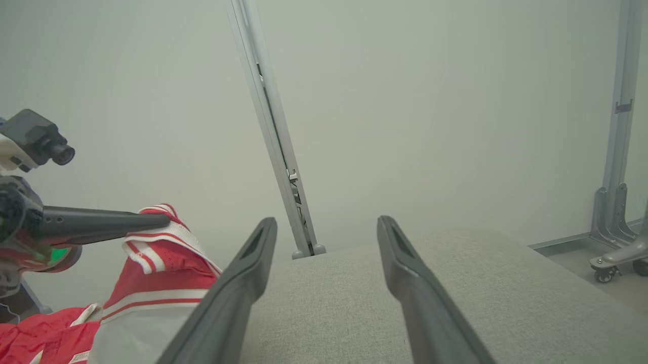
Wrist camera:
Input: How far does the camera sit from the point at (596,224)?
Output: Along the camera's viewing axis, the point at (596,224) is 76.0cm out.
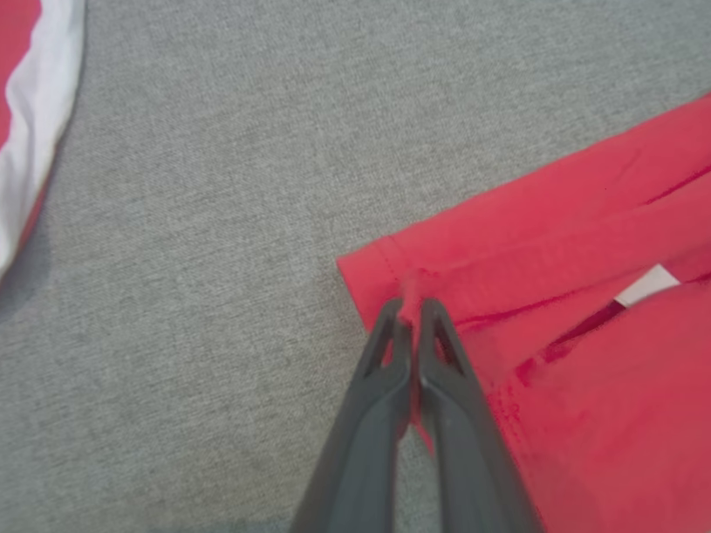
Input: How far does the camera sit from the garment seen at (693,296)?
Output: Along the camera's viewing axis, the garment seen at (693,296) is 12.7cm out.
